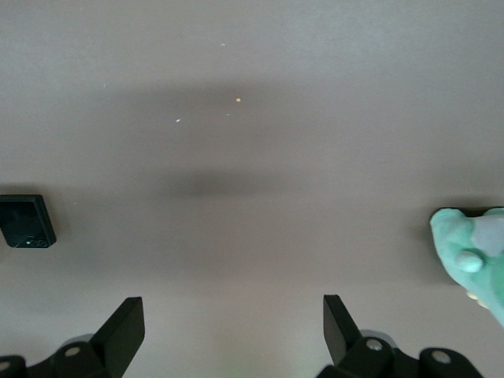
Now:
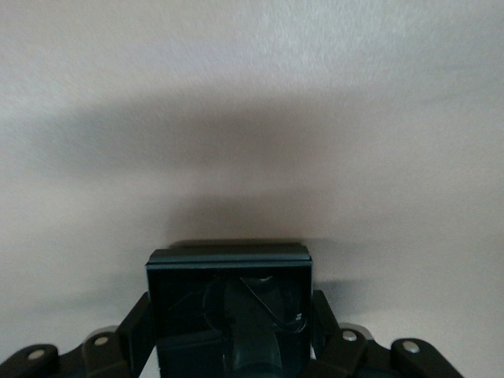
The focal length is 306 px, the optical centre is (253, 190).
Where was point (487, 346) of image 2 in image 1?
[394, 250]
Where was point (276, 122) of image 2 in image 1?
[334, 161]
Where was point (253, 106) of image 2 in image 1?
[327, 155]
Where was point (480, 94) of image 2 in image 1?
[400, 162]
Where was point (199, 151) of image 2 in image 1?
[306, 166]
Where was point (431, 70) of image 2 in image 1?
[386, 153]
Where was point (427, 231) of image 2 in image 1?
[378, 204]
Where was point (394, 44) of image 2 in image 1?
[375, 143]
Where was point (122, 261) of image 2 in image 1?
[267, 199]
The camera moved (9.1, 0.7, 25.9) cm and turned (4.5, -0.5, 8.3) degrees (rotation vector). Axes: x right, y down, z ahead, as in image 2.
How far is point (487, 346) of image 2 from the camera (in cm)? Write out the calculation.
Same point in image 1: (394, 250)
Lens distortion: small
With the camera's turn undone = (394, 250) rotated by (-4.5, 0.5, -8.3) degrees = (409, 254)
Shift in y = 254 - 346 = -92 px
Pixels from centre = 254 - 190 = 64 px
Depth = (focal length × move down - pixels from centre × move ahead) / shift = (306 × 0.7 - 64 × 25.9) / (-92) = (214.2 - 1657.6) / (-92) = -1443.4 / (-92) = 15.7 cm
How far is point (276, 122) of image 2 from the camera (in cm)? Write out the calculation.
Same point in image 1: (334, 161)
Lens distortion: small
With the camera's turn undone = (334, 161) rotated by (-4.5, 0.5, -8.3) degrees = (333, 173)
Shift in x = 333 - 276 = 57 px
Pixels from centre = 333 - 253 = 80 px
Depth = (focal length × move right - pixels from centre × move ahead) / shift = (306 × 9.1 - 80 × 25.9) / 57 = (2784.6 - 2072) / 57 = 712.6 / 57 = 12.5 cm
